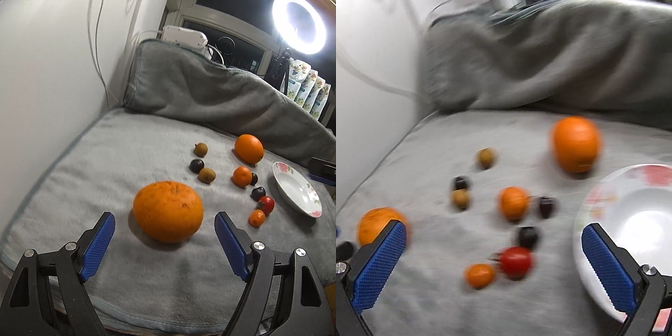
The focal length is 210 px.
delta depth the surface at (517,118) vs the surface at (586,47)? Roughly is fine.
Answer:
around 12 cm
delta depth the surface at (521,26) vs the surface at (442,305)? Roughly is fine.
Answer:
around 8 cm
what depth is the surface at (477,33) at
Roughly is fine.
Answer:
around 32 cm
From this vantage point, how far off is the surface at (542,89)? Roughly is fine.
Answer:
around 33 cm
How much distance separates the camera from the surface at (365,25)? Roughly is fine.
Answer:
around 28 cm
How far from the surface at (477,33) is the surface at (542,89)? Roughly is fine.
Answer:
around 15 cm
